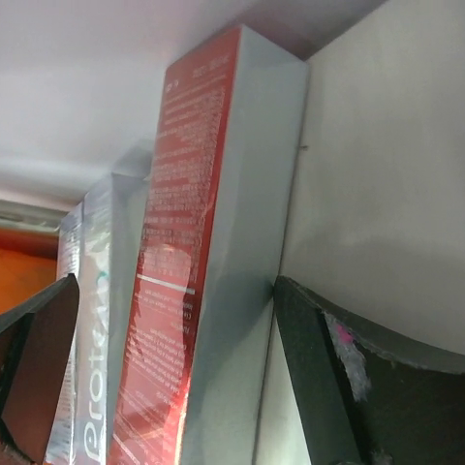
Along where the gripper points, the separation between its tips and the box near (233, 96) is 0.044 m.
From the hand's current position, the box near (233, 96) is to the right.
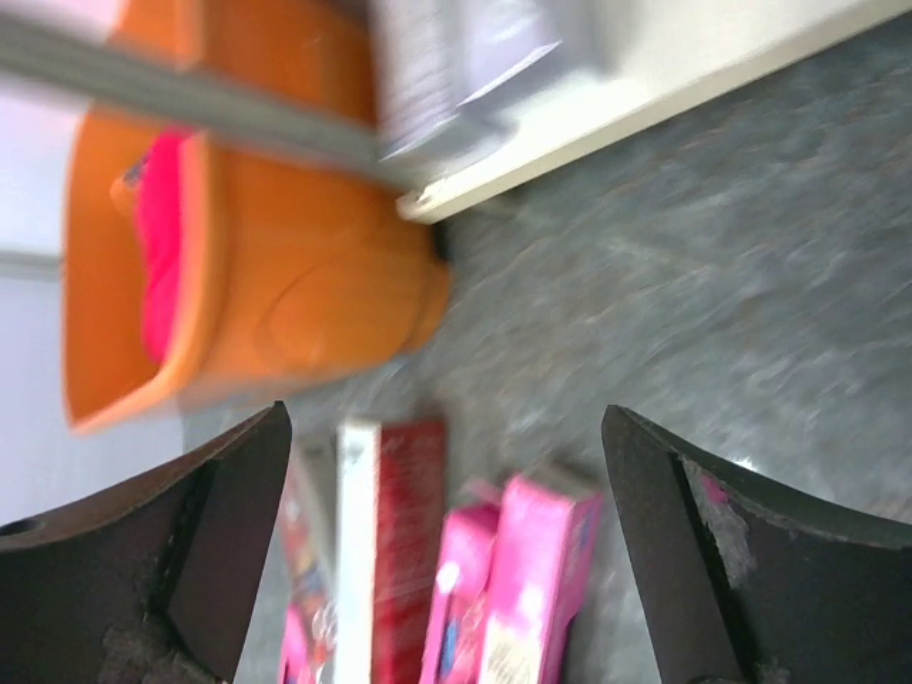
Along where the gripper points, the separation between its tips and the box near (549, 509) is 0.030 m.
From the hand's current position, the box near (549, 509) is to the right.
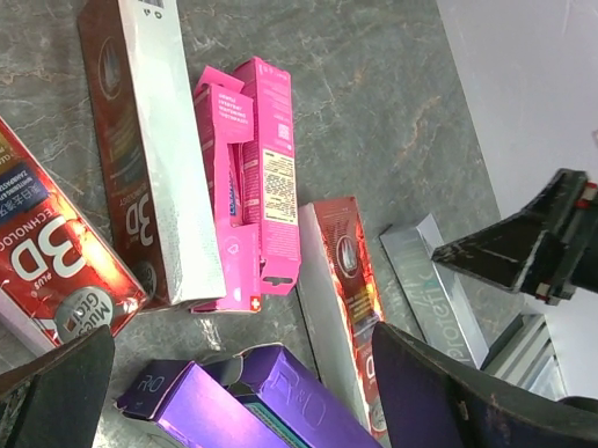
Along where the gripper points, the separation between its tips and the silver-grey box near (434, 292) is 0.202 m.
From the hand's current position, the silver-grey box near (434, 292) is to the right.
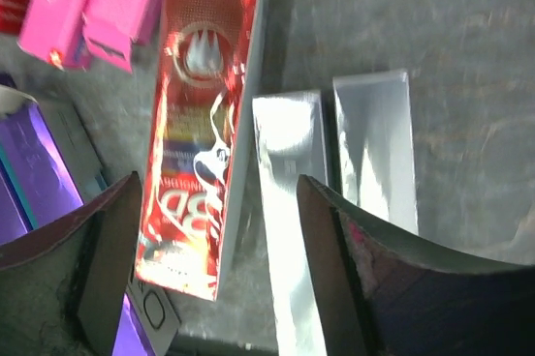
Along where the gripper points, the separation between its tips and the silver-grey box near (372, 103) is 0.055 m.
From the hand's current position, the silver-grey box near (372, 103) is to the right.
